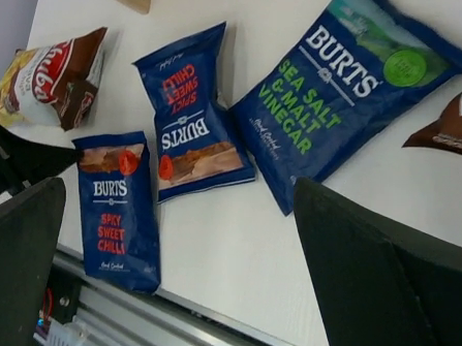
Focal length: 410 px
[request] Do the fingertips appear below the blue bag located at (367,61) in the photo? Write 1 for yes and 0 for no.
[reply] 1
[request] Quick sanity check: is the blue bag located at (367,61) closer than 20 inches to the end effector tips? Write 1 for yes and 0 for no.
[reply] 1
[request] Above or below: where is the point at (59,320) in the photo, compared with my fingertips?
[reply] below
